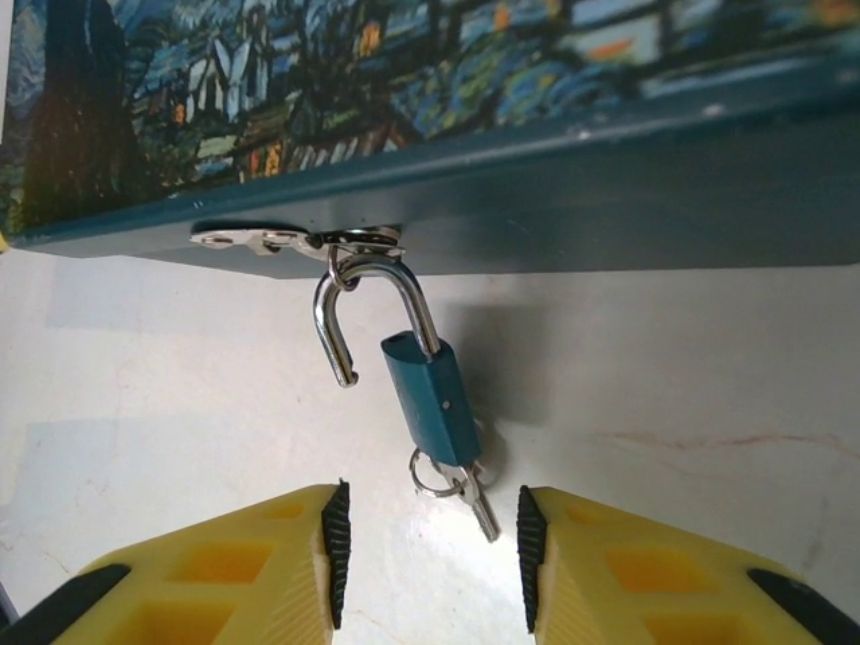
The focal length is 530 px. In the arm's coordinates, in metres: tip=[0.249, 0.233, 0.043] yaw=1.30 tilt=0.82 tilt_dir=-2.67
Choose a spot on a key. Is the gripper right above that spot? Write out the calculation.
Key: at (477, 508)
Where the gripper would land: (518, 482)
Error right in the image ~ -0.010 m
Error up in the image ~ -0.007 m
Image right, in the arm's axes = (cos(yaw), sin(yaw)) = (cos(1.30), sin(1.30)) = (0.267, 0.964)
Image up, in the arm's axes = (-sin(yaw), cos(yaw)) = (-0.964, 0.267)
Move = error right * image right + error up * image up = -0.010 * (0.267, 0.964) + (-0.007) * (-0.964, 0.267) = (0.004, -0.012) m
New position = tip + move = (0.249, 0.233) + (0.004, -0.012) = (0.253, 0.221) m
Distance to move = sqrt(0.004**2 + (-0.012)**2) = 0.013 m
Lined up (within 0.02 m)? 0.013 < 0.02, so yes
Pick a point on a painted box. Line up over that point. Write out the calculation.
Painted box: at (403, 81)
Where the gripper would land: (518, 482)
Error right in the image ~ 0.026 m (as if seen from straight overhead; perspective puts the point's pixel left of the landing spot)
Error up in the image ~ 0.052 m
Image right, in the arm's axes = (cos(yaw), sin(yaw)) = (cos(1.30), sin(1.30)) = (0.267, 0.964)
Image up, in the arm's axes = (-sin(yaw), cos(yaw)) = (-0.964, 0.267)
Move = error right * image right + error up * image up = 0.026 * (0.267, 0.964) + 0.052 * (-0.964, 0.267) = (-0.043, 0.039) m
New position = tip + move = (0.249, 0.233) + (-0.043, 0.039) = (0.206, 0.272) m
Distance to move = sqrt((-0.043)**2 + 0.039**2) = 0.058 m
Lined up before the move (within 0.02 m)? 0.058 >= 0.02, so no
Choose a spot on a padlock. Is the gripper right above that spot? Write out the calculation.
Padlock: at (430, 397)
Where the gripper would land: (518, 482)
Error right in the image ~ -0.008 m
Error up in the image ~ 0.020 m
Image right, in the arm's axes = (cos(yaw), sin(yaw)) = (cos(1.30), sin(1.30)) = (0.267, 0.964)
Image up, in the arm's axes = (-sin(yaw), cos(yaw)) = (-0.964, 0.267)
Move = error right * image right + error up * image up = -0.008 * (0.267, 0.964) + 0.020 * (-0.964, 0.267) = (-0.021, -0.002) m
New position = tip + move = (0.249, 0.233) + (-0.021, -0.002) = (0.228, 0.231) m
Distance to move = sqrt((-0.021)**2 + (-0.002)**2) = 0.021 m
Lined up (within 0.02 m)? 0.021 >= 0.02, so no
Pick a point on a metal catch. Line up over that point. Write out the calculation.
Metal catch: at (289, 242)
Where the gripper would land: (518, 482)
Error right in the image ~ -0.006 m
Error up in the image ~ 0.044 m
Image right, in the arm's axes = (cos(yaw), sin(yaw)) = (cos(1.30), sin(1.30)) = (0.267, 0.964)
Image up, in the arm's axes = (-sin(yaw), cos(yaw)) = (-0.964, 0.267)
Move = error right * image right + error up * image up = -0.006 * (0.267, 0.964) + 0.044 * (-0.964, 0.267) = (-0.044, 0.006) m
New position = tip + move = (0.249, 0.233) + (-0.044, 0.006) = (0.205, 0.239) m
Distance to move = sqrt((-0.044)**2 + 0.006**2) = 0.044 m
Lined up before the move (within 0.02 m)? 0.044 >= 0.02, so no
